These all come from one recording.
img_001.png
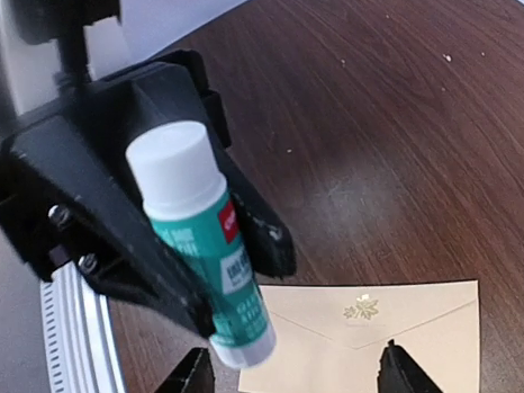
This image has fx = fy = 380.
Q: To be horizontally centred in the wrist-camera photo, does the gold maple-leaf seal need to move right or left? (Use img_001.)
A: left
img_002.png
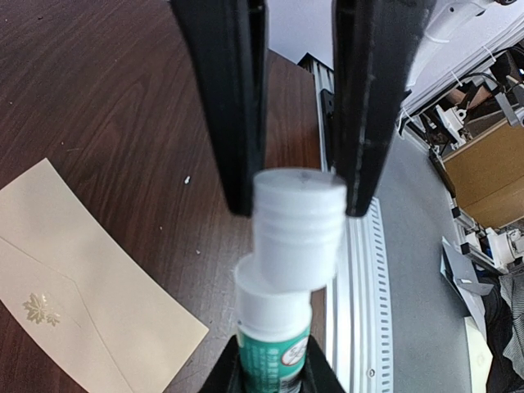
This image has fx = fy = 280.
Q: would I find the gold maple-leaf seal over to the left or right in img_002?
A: left
